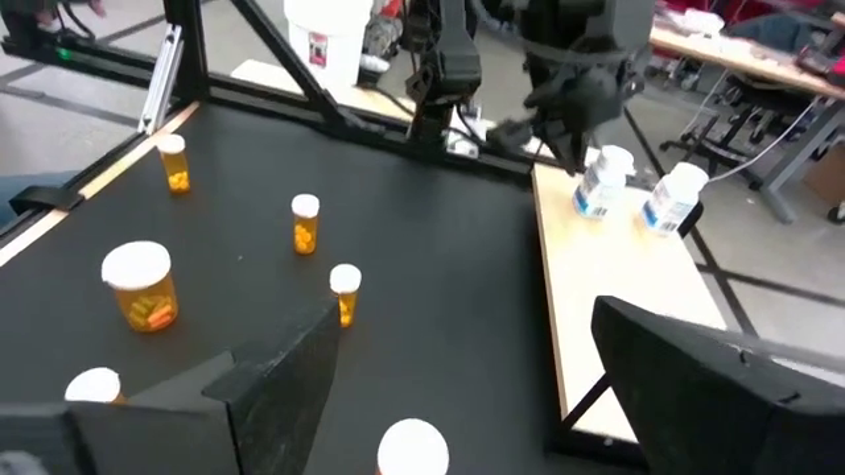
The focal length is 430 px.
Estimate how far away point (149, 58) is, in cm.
66.2
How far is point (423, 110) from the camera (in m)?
0.621
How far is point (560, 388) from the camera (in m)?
0.360
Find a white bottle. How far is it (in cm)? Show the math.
Location: (600, 189)
Edge pixels: (586, 215), (622, 147)
Apparent size = √((622 - 586)² + (215 - 147)²) = 77 px
Actual size ≈ 9.3 cm
Depth = focal length × actual size / apparent size = 430 × 9.3 / 77 = 51.9 cm
